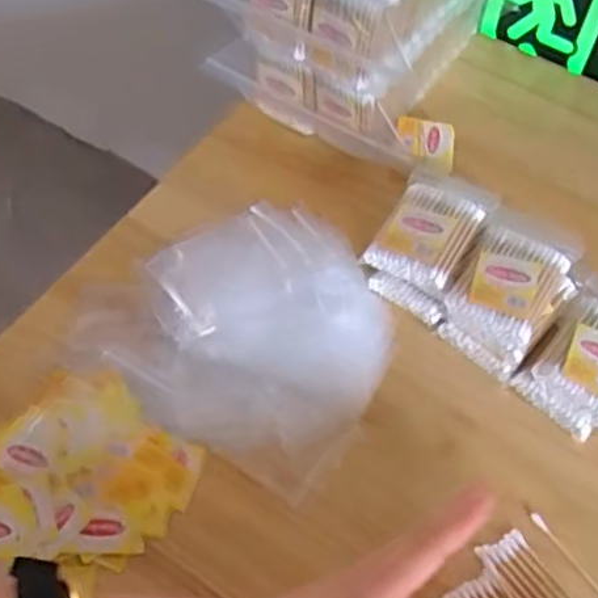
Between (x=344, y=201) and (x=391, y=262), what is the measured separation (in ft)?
0.397

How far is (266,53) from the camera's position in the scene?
572 millimetres

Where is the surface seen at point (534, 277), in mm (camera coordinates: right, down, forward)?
(150, -14, 488)

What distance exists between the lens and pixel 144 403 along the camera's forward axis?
494 mm

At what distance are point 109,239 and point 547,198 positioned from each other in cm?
34.4

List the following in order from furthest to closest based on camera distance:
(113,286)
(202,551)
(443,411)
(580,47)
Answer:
1. (580,47)
2. (113,286)
3. (443,411)
4. (202,551)

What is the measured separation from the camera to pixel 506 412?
1.639 ft

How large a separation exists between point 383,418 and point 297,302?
95mm

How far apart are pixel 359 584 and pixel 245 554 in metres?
0.096

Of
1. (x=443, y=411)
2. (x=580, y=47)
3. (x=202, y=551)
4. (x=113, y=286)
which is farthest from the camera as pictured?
(x=580, y=47)

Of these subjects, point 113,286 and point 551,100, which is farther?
point 551,100

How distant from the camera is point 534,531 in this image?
1.482 ft

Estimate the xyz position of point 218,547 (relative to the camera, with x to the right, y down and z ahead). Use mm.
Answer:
(-46, 143, 453)

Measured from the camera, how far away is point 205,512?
46.5 cm

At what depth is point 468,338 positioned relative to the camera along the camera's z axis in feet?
1.665

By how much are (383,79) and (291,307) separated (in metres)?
0.170

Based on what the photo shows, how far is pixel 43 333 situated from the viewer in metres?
0.523

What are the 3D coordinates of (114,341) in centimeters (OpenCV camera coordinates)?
(-12.1, 2.8, 52.4)

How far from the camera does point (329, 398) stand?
1.613ft

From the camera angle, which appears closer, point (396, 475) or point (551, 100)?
point (396, 475)

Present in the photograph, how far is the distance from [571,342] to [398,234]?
132 mm

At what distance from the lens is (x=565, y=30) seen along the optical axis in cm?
64.3
